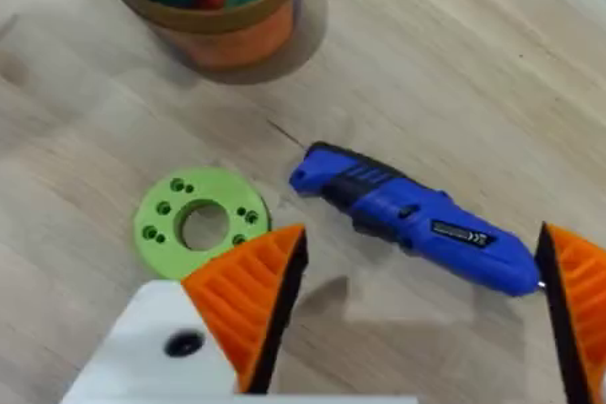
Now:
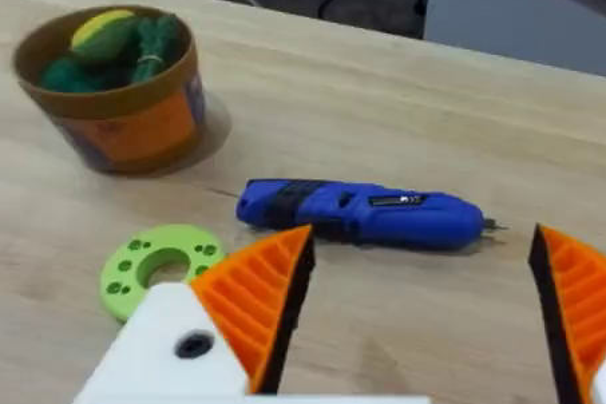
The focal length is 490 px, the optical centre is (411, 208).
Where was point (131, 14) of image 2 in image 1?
out of view
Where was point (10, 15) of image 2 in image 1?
out of view
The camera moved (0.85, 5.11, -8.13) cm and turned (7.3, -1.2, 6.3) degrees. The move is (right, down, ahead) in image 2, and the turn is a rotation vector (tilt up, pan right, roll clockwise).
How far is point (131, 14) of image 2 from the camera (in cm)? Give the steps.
Match in image 1: out of view, so can't triangulate
Depth by eye ≈ 38.5 cm
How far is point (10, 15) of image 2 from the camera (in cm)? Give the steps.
Match in image 1: out of view, so can't triangulate
Depth by eye ≈ 49.1 cm
